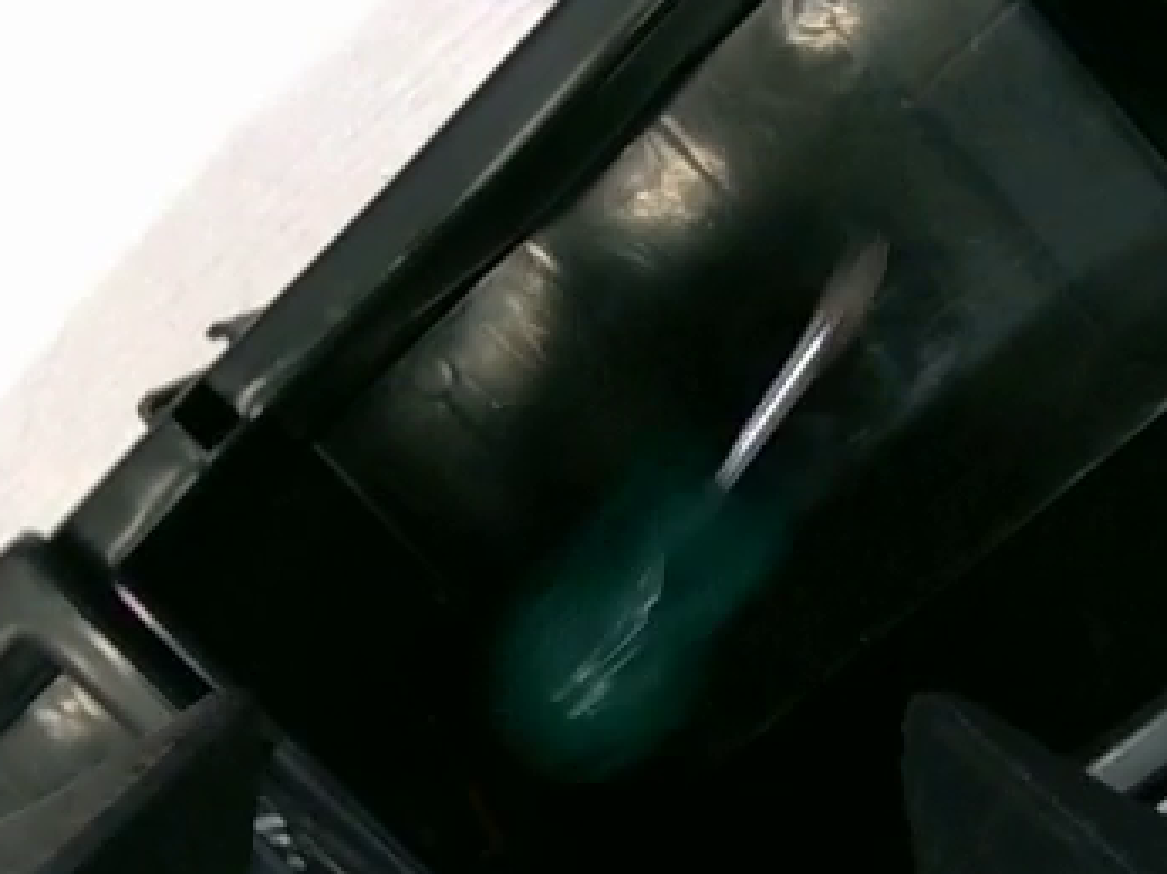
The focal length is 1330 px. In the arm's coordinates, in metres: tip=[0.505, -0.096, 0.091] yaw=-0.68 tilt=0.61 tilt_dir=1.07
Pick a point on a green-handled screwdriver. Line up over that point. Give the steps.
Green-handled screwdriver: pixel (662, 588)
Where the gripper would land: (636, 559)
Offset right in the picture ≈ 0.004 m
Offset up in the picture ≈ -0.005 m
Picture right, in the arm's axes = (cos(yaw), sin(yaw)) = (cos(-0.68), sin(-0.68)) = (0.778, -0.629)
Picture up, in the arm's axes = (-sin(yaw), cos(yaw)) = (0.629, 0.778)
Move = offset right × picture right + offset up × picture up = 0.004 × (0.778, -0.629) + (-0.005) × (0.629, 0.778) = (0.000, -0.006) m
New position = tip + move = (0.505, -0.096) + (0.000, -0.006) = (0.505, -0.102) m
Distance to move = √(0.000² + (-0.006)²) = 0.006 m
Already lined up (within 0.02 m)? 0.006 < 0.02, so yes
